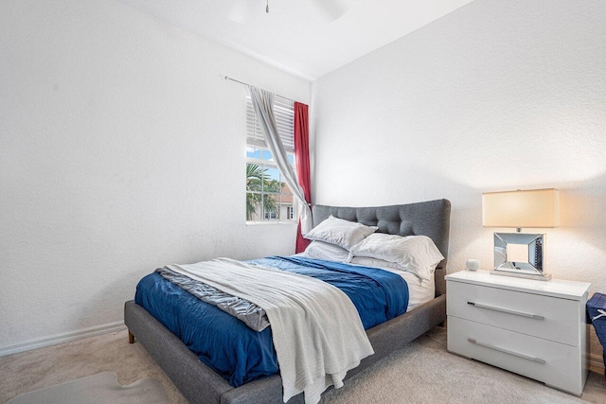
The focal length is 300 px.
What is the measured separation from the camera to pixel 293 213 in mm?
4234

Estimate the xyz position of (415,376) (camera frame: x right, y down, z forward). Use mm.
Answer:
(710, 1103, 1912)

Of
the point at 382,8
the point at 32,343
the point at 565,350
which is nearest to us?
the point at 565,350

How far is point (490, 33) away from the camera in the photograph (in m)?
2.61

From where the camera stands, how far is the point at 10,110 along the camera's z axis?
2303 mm

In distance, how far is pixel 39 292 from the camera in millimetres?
2396

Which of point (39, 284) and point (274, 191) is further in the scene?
point (274, 191)

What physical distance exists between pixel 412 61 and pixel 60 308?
3996 mm

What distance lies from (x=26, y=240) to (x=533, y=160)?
13.1 ft

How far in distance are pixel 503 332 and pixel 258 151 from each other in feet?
9.99

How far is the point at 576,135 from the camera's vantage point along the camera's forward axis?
7.10 ft

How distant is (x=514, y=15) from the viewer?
247 centimetres

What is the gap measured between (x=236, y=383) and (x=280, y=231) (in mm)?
2688

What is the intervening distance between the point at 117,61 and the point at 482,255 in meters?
3.70

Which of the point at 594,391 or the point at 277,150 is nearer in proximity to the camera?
the point at 594,391

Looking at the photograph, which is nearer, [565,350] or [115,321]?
[565,350]

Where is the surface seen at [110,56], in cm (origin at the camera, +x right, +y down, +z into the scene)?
(-175, -132, 274)

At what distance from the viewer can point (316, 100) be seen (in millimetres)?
4262

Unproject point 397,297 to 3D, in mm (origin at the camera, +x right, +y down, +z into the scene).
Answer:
(657, 667, 2105)

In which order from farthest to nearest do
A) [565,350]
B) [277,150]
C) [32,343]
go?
[277,150], [32,343], [565,350]

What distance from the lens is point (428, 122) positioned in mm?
3039

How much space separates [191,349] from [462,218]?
243cm

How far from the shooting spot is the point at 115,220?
8.98 ft
